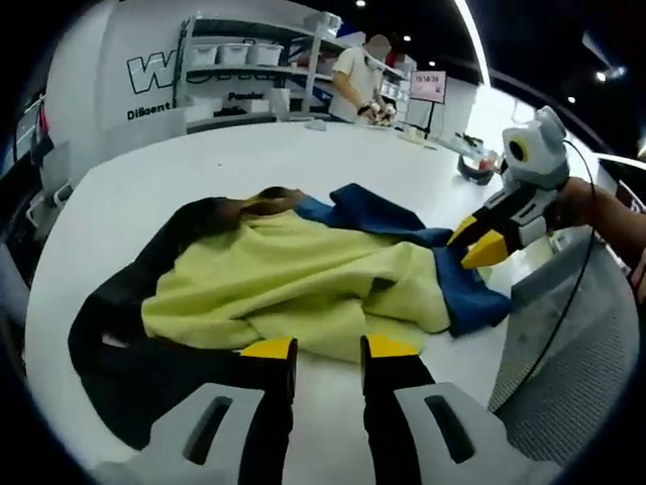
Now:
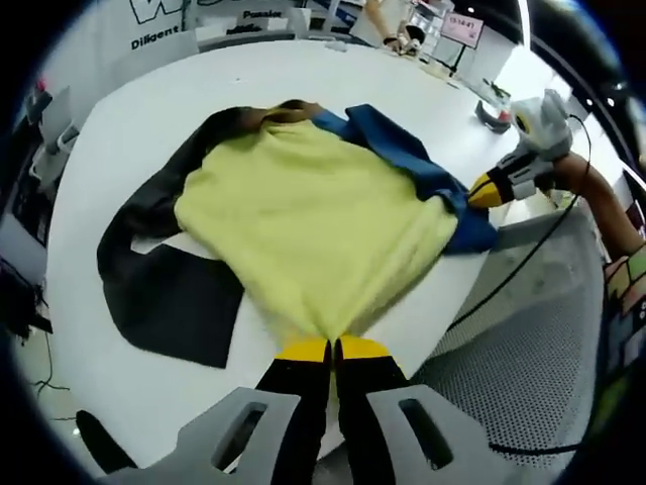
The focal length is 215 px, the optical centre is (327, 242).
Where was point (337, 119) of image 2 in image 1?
[322, 206]
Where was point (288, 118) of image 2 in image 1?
[268, 210]
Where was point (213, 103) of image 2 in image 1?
[198, 190]
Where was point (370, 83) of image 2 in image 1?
[352, 160]
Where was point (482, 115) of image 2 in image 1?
[465, 170]
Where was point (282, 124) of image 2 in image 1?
[262, 217]
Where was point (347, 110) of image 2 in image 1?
[332, 194]
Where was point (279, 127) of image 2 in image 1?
[259, 221]
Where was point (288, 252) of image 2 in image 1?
hidden
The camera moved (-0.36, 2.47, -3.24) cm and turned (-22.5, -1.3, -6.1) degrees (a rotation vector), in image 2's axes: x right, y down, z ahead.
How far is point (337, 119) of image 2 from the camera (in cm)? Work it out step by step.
Match in image 1: (322, 206)
Lens distortion: too large to triangulate
Depth ≈ 28.8 cm
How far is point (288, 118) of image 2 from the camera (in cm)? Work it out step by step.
Match in image 1: (268, 210)
Lens distortion: too large to triangulate
Depth ≈ 26.7 cm
